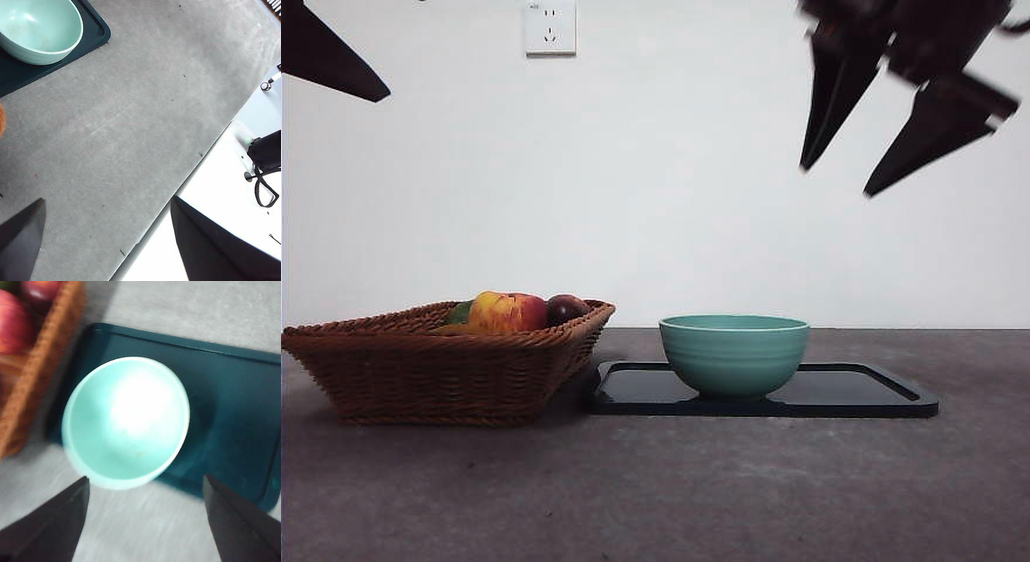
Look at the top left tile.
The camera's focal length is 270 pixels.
To point right at the bowl at (34,29), the image-frame shift for the gripper is up.
The lateral shift required before the jaws line up with the bowl at (34,29) is eleven centimetres to the left.
The forward distance from the fingertips along the gripper's pointing direction to the bowl at (34,29) is thirty-two centimetres.
